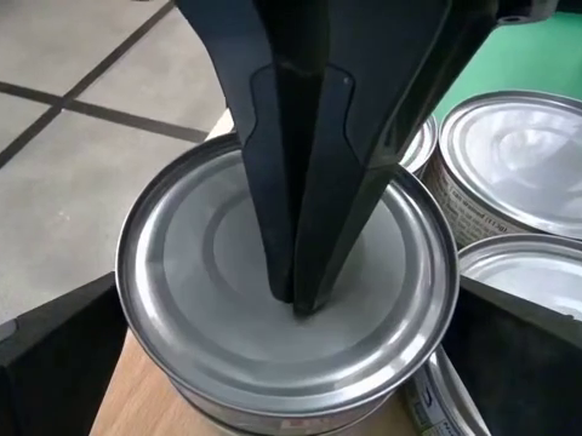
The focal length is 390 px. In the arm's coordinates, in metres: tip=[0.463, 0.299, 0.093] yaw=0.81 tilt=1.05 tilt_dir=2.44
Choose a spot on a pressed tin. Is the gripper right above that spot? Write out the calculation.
Pressed tin: pixel (234, 327)
Going straight down, the gripper lands at: (285, 289)
Offset right in the picture ≈ -0.012 m
Offset up in the picture ≈ -0.017 m
Picture right, in the arm's axes = (cos(yaw), sin(yaw)) = (cos(0.81), sin(0.81)) = (0.689, 0.724)
Picture up, in the arm's axes = (-sin(yaw), cos(yaw)) = (-0.724, 0.689)
Move = offset right × picture right + offset up × picture up = -0.012 × (0.689, 0.724) + (-0.017) × (-0.724, 0.689) = (0.004, -0.020) m
Target = tip + move = (0.463, 0.299) + (0.004, -0.020) = (0.467, 0.279) m
Distance to move = √(0.004² + (-0.020)²) = 0.02040 m
Lined up (within 0.02 m)? 0.02040 ≥ 0.02, so no
